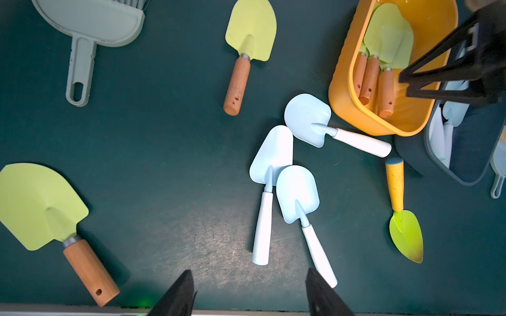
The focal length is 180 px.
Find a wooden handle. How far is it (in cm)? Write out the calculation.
Pixel: (87, 265)
Endpoints: (72, 243), (110, 300)
Size in the image = sqrt((110 - 72)^2 + (300 - 243)^2) = 69 px
Real size ≈ 7.9 cm
Distance = focal length * real size / size in the image = 180 * 7.9 / 69 = 20.6 cm
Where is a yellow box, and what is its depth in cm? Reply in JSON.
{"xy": [431, 16], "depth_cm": 31.2}
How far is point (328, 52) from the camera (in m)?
0.305
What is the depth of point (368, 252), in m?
0.343
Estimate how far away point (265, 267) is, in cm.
29.4
